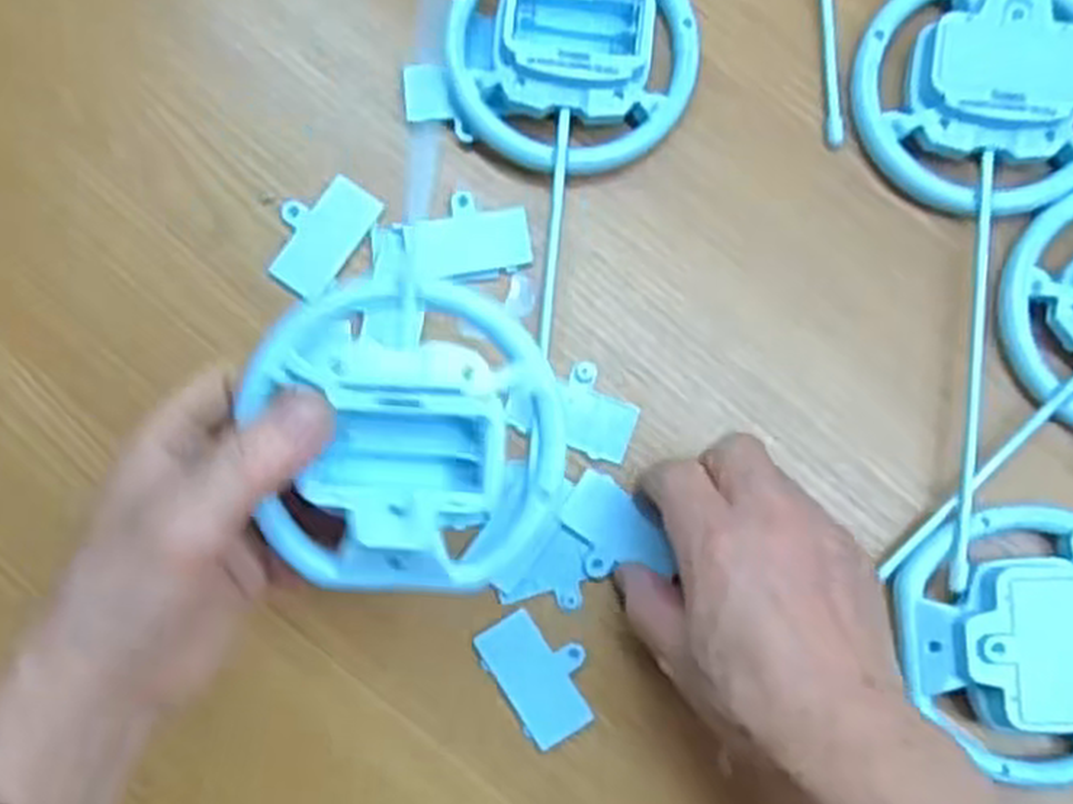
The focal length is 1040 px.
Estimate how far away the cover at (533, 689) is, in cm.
41.7
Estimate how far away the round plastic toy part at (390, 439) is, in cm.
32.9
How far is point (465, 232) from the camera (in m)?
0.44
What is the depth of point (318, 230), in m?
0.44
